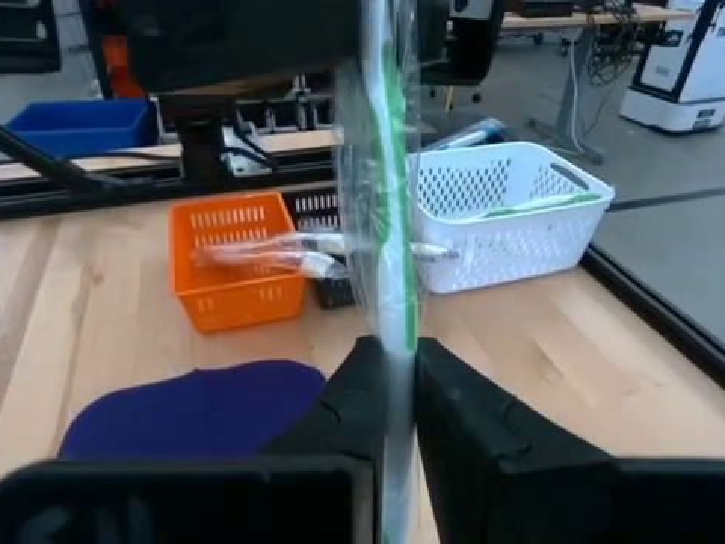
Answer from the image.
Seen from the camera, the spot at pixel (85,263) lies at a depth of 49 centimetres.
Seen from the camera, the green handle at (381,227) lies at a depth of 10 centimetres.
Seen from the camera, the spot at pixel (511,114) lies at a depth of 335 centimetres.
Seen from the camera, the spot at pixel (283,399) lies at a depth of 36 centimetres.
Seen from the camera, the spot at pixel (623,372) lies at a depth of 40 centimetres.
